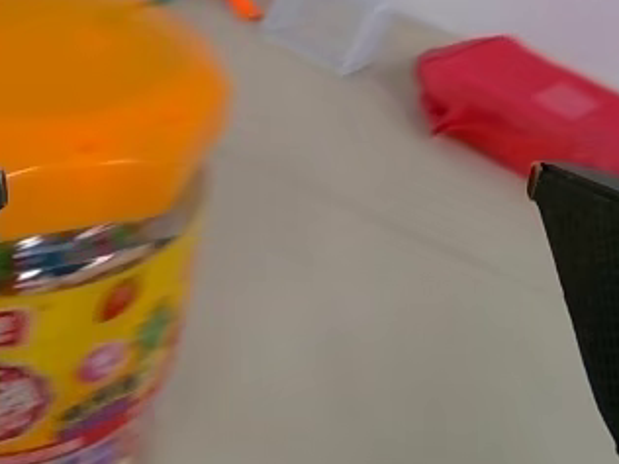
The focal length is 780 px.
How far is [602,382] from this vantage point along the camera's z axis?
0.300 feet

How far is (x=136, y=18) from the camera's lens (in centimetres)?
23.3

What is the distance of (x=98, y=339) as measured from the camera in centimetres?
23.3

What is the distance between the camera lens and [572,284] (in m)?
0.099

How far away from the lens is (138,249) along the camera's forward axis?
0.739 ft

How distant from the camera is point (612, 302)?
0.088 m

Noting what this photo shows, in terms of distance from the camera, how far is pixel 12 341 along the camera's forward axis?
214 mm

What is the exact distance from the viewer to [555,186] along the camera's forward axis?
0.103 meters
